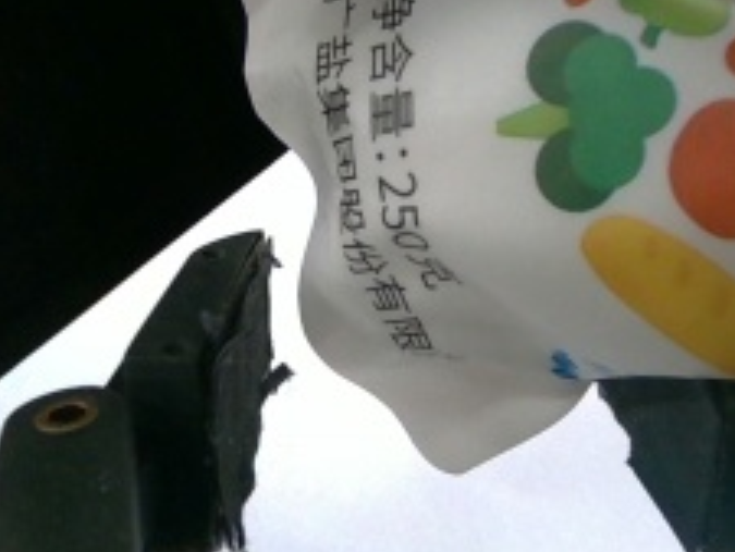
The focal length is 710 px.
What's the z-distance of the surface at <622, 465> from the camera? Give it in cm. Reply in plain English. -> About 21.8 cm from the camera.
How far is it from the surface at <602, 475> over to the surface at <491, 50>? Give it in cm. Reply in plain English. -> About 17.4 cm.
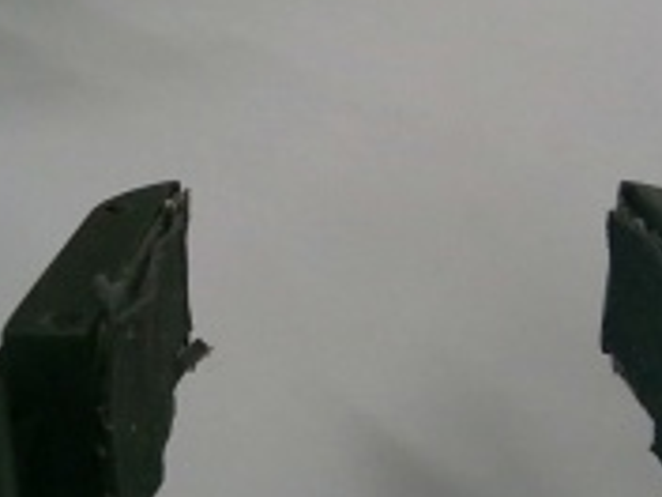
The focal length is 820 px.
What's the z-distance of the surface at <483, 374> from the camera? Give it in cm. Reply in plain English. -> About 15.6 cm from the camera.
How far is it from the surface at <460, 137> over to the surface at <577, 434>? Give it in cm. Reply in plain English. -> About 8.0 cm.
